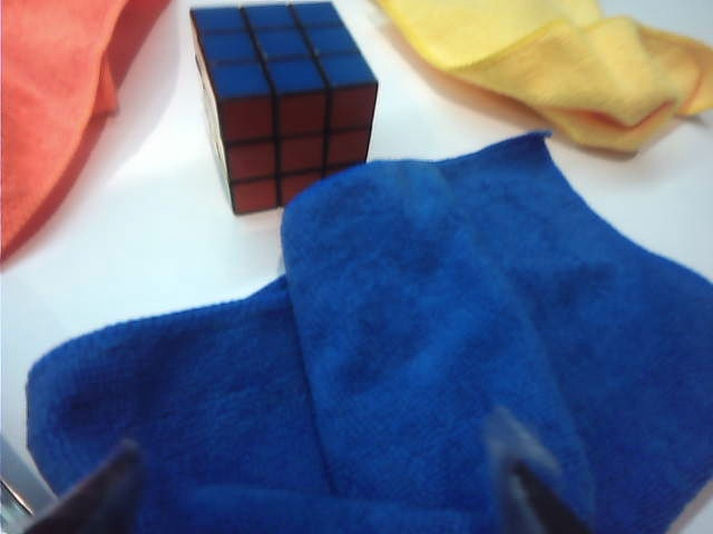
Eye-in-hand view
For pointing straight at the orange cloth @ 56,100, is the needed shift up or down in the camera frame?
=> up
Question for the scene: gripper goes 20cm ahead in its facing direction — is the orange cloth @ 56,100 still beyond it?
=> nope
What direction, left or right, puts the gripper in line with the orange cloth @ 56,100?
=> left
